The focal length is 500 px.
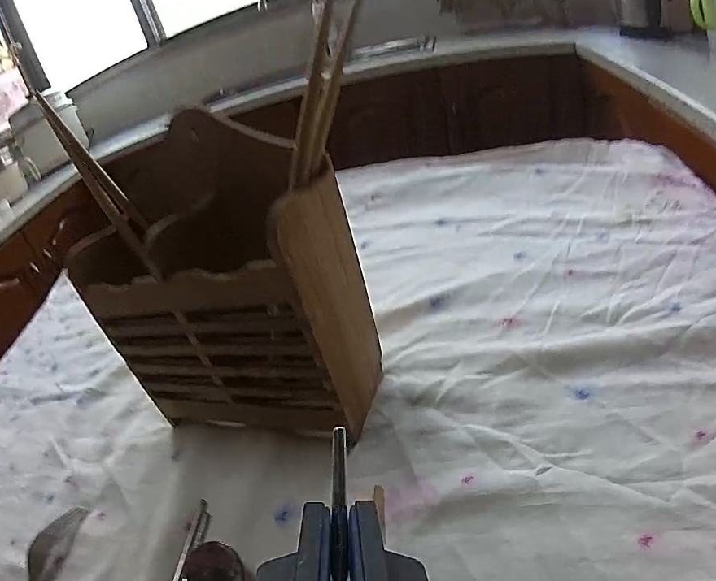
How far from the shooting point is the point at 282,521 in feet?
0.773

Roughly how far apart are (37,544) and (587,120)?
1.319m

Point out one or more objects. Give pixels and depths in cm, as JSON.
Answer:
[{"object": "holder", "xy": [233, 334], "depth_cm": 24.6}]

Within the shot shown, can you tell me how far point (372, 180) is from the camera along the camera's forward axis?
551mm

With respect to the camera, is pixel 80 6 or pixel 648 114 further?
pixel 80 6

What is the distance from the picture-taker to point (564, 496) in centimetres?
20.6

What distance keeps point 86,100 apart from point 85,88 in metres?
0.055

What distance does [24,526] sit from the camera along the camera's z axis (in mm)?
267

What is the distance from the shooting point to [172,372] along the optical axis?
282mm

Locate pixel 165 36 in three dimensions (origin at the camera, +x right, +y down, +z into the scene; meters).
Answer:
(-0.787, -1.131, 1.848)

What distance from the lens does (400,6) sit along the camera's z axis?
5.085 feet

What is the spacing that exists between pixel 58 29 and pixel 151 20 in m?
0.523

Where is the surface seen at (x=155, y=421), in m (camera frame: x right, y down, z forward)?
(-0.144, 0.089, 0.326)

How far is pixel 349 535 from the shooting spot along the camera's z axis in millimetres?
98

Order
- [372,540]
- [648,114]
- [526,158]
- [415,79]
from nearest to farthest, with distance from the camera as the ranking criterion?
[372,540] < [526,158] < [648,114] < [415,79]

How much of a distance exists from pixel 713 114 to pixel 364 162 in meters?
0.950

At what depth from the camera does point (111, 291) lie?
0.833 feet

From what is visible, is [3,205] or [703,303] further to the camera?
[3,205]
